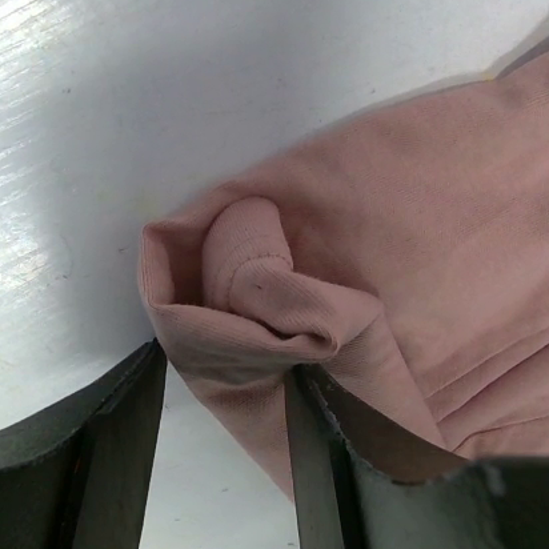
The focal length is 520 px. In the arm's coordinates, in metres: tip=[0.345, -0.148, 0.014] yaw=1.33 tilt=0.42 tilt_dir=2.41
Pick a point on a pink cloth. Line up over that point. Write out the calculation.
Pink cloth: at (460, 249)
Spot straight below the gripper: (222, 354)
Gap right in the image ≈ 0.072 m
Gap up in the image ≈ 0.025 m
Image right, in the arm's axes = (cos(yaw), sin(yaw)) = (cos(1.33), sin(1.33)) = (0.238, 0.971)
Image up, in the arm's axes = (-sin(yaw), cos(yaw)) = (-0.971, 0.238)
Move = gap right * image right + gap up * image up = 0.072 * (0.238, 0.971) + 0.025 * (-0.971, 0.238) = (-0.007, 0.076) m
Target = tip + move = (0.345, -0.148) + (-0.007, 0.076) = (0.338, -0.072) m
Length of the move = sqrt((-0.007)^2 + 0.076^2) = 0.076 m
Lined up already (within 0.02 m)? 0.076 >= 0.02, so no
